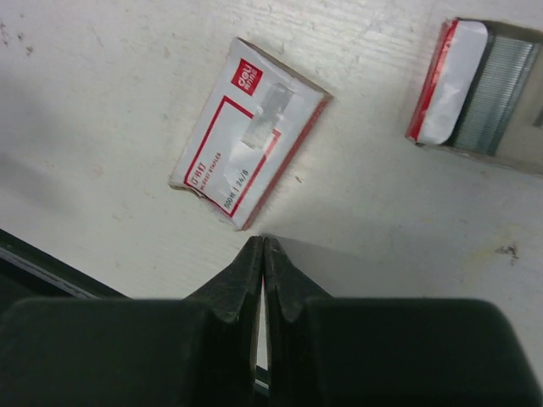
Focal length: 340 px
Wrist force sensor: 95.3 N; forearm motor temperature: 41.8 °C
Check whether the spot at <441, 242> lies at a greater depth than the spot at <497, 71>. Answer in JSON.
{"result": true}
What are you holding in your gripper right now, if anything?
Nothing that can be seen
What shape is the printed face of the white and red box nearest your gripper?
It is a rectangle.
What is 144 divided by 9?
16
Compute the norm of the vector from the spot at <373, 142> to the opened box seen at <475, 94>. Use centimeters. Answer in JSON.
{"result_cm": 3.5}
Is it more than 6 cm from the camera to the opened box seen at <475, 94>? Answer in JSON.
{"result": true}
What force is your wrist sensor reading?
The wrist force sensor reads 95.3 N.
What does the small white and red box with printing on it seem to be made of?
Thin cardboard
